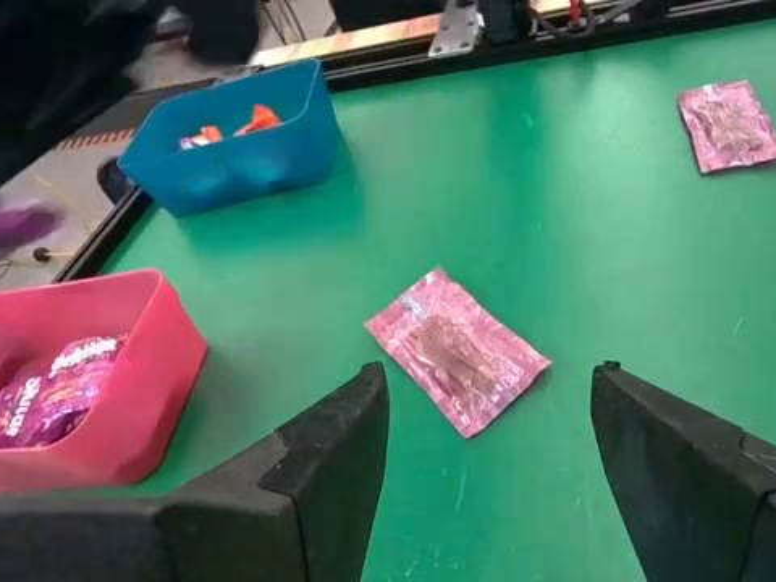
Compared with the pink candy packet near (736, 139), the jaws are further to the left in the image.
Sliding the pale pink packet near (466, 358) over to the pink candy packet near (736, 139) would move it in the image in this vertical direction: up.
The vertical direction in the image that takes the gripper away from the magenta packet near (42, 404) is up.
On the horizontal axis of the image, the gripper is positioned relative to the magenta packet near (42, 404) on the right.
If the robot picked up the pale pink packet near (466, 358), it would carry it to the pink candy packet near (736, 139) by moving it to the right in the frame.
